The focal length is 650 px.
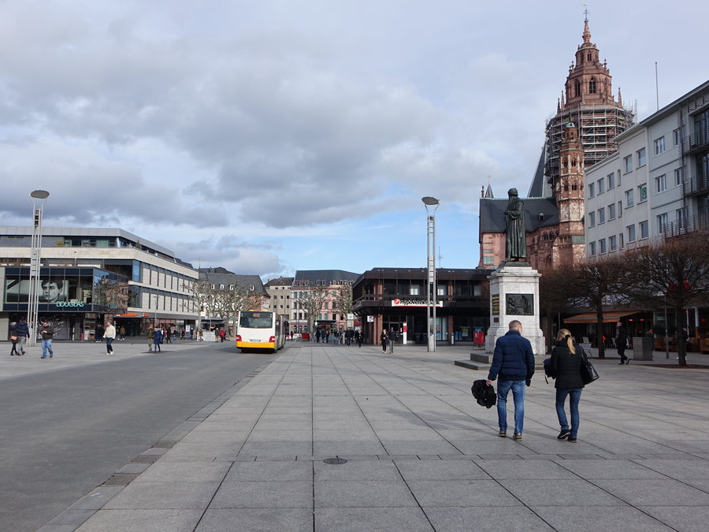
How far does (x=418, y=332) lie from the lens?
68.0 m

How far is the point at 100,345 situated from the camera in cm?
4805

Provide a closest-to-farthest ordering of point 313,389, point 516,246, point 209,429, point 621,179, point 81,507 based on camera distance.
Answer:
1. point 81,507
2. point 209,429
3. point 313,389
4. point 516,246
5. point 621,179

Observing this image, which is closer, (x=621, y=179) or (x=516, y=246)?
(x=516, y=246)

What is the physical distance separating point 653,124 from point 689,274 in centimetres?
3080

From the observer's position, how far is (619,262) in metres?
33.2

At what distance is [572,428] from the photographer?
8.80 meters

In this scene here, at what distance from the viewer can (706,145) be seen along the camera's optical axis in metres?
45.4

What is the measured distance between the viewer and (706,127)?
46.6 metres

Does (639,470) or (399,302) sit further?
(399,302)

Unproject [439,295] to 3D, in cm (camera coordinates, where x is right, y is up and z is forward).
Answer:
(882, -315, 6875)

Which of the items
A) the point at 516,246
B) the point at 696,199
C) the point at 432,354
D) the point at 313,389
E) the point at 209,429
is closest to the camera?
the point at 209,429

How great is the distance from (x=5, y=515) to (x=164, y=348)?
39.7 metres

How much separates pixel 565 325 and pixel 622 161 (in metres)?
16.4

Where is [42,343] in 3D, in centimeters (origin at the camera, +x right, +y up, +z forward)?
(-1345, -334, 2751)

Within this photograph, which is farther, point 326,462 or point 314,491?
point 326,462

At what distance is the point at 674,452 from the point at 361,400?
22.1ft

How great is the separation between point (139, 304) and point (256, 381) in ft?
209

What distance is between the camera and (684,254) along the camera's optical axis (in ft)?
90.7

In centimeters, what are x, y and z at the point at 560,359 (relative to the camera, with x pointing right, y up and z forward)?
(281, -128, 904)

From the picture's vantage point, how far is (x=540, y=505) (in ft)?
18.5

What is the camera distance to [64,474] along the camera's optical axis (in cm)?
669

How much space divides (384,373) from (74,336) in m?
49.5
